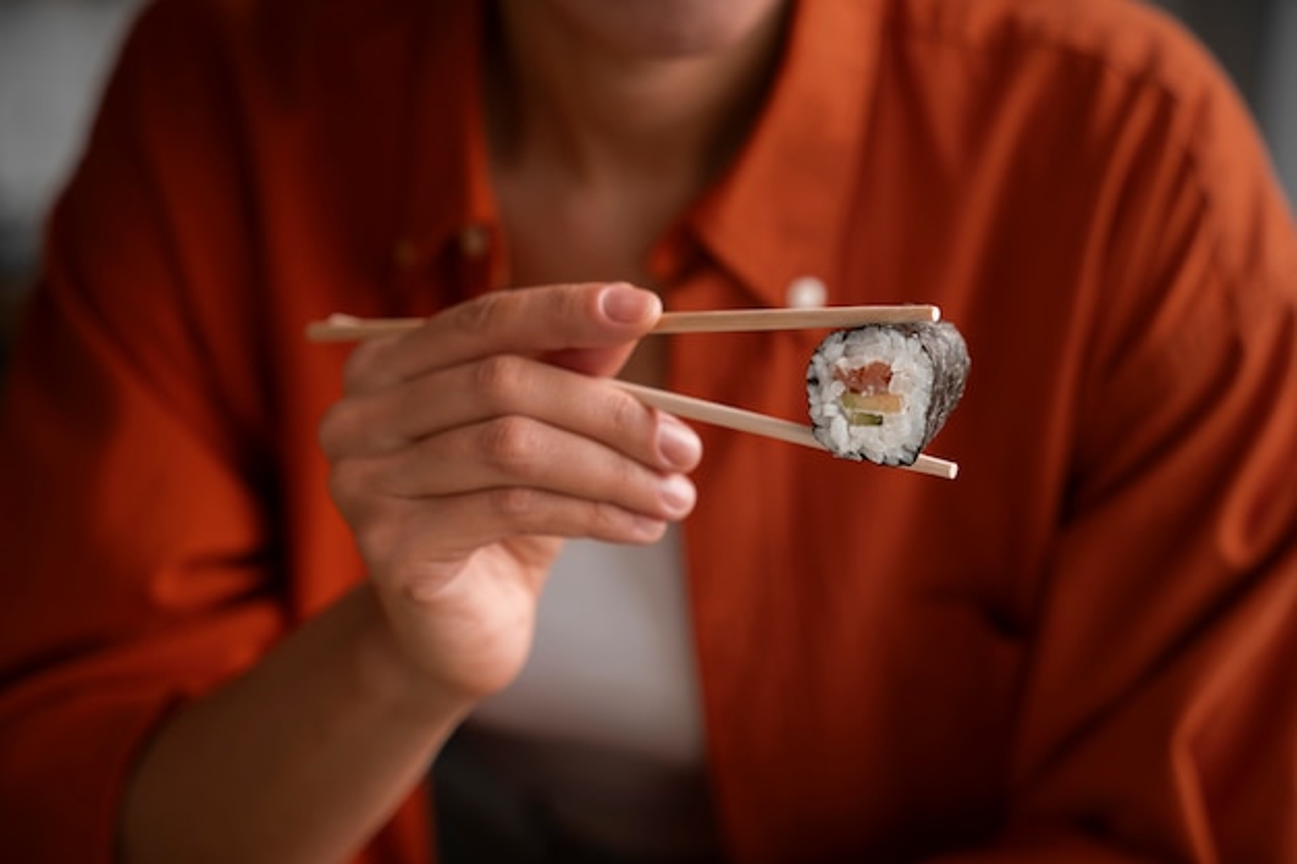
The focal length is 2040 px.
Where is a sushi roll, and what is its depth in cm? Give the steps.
Position in the image: (885, 388)
Edge pixels: (813, 427), (966, 347)
Apparent size = sqrt((966 - 813)^2 + (427 - 347)^2) = 173 px
Actual size: about 4.5 cm
Depth = focal length * actual size / apparent size = 2040 * 4.5 / 173 = 53.1 cm
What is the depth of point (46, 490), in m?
0.765
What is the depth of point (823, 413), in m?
0.542
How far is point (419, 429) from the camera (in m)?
0.599
